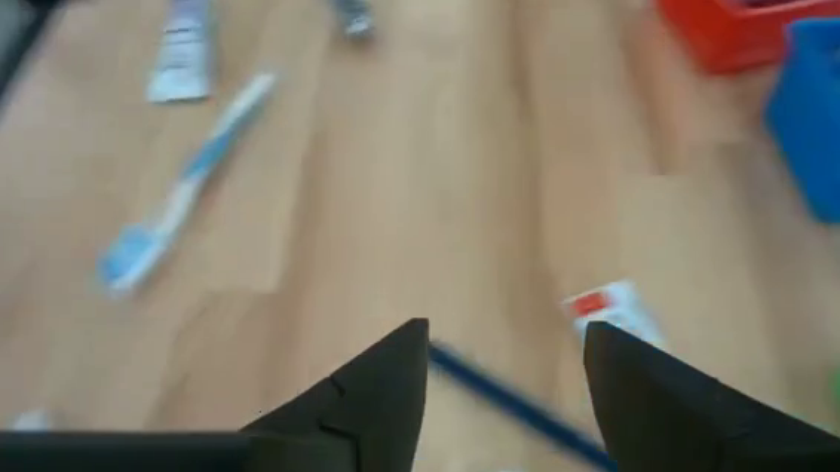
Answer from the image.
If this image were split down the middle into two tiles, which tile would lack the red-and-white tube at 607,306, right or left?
Left
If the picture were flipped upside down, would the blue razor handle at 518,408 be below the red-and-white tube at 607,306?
No
